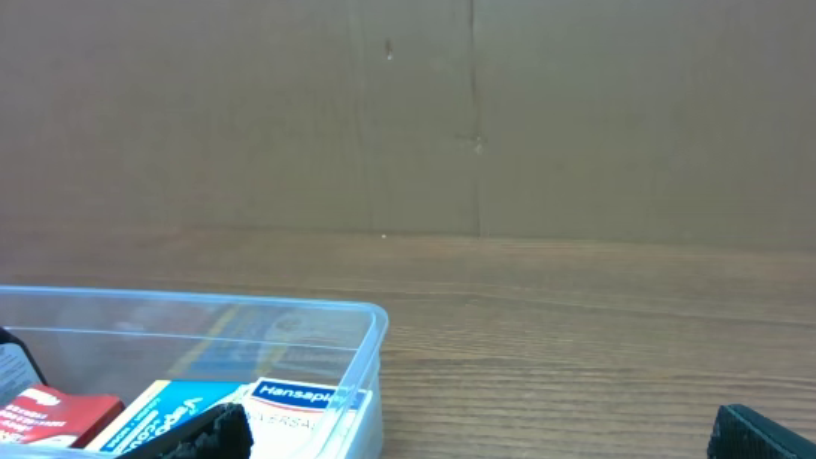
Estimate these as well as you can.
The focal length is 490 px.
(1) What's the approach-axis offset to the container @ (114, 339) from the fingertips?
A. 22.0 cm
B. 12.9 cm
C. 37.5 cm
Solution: A
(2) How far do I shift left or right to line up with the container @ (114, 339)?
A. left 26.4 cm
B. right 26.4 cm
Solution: A
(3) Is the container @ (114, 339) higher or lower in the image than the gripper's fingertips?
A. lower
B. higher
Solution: B
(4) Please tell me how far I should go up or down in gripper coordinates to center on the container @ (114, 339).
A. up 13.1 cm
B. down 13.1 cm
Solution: B
